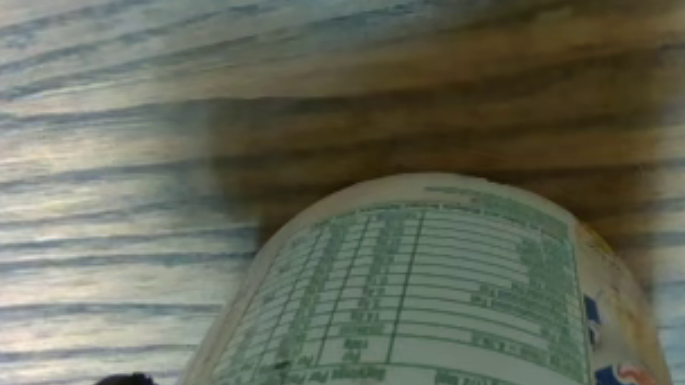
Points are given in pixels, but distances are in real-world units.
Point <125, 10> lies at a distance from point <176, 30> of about 0.8 cm.
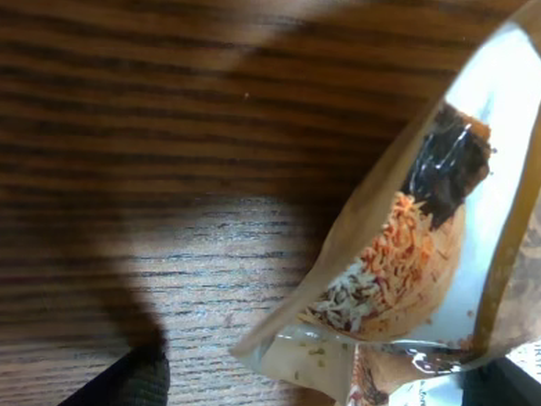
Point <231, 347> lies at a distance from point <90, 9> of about 7.3 cm.
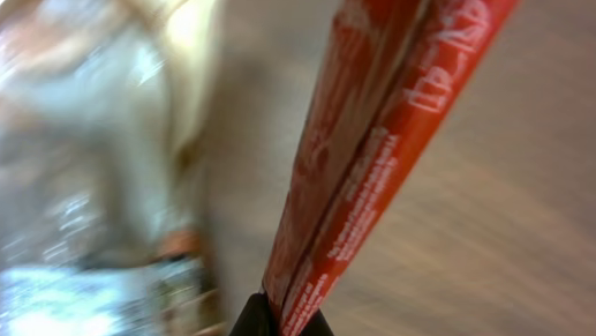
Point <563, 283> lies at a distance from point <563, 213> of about 3.8 cm.
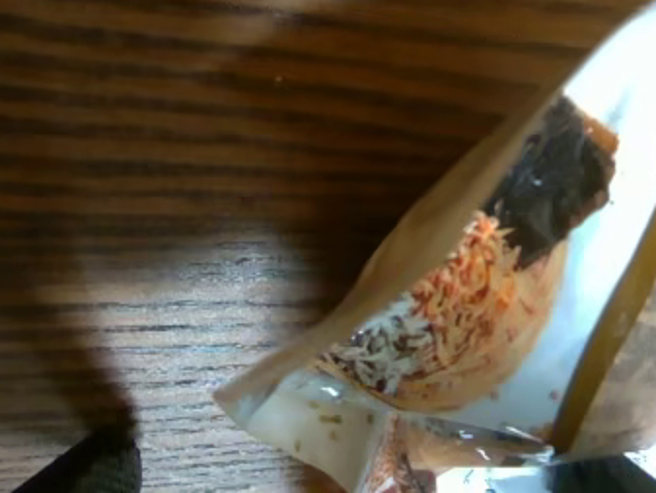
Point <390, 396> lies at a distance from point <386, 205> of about 2.9 cm.
